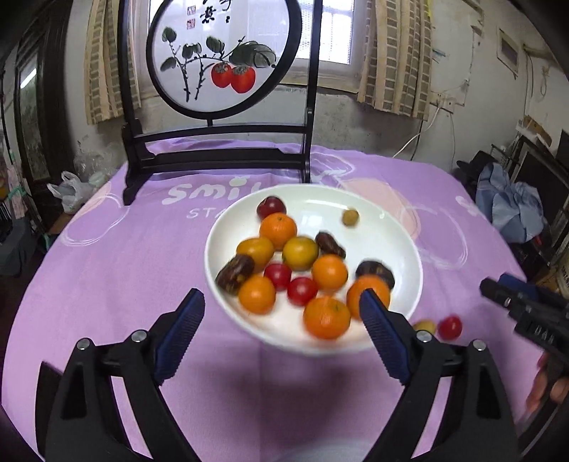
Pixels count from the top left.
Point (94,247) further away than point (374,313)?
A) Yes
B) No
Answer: A
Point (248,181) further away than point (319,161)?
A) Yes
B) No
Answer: B
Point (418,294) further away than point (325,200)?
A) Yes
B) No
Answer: B
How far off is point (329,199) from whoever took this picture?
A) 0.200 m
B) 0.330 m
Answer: B
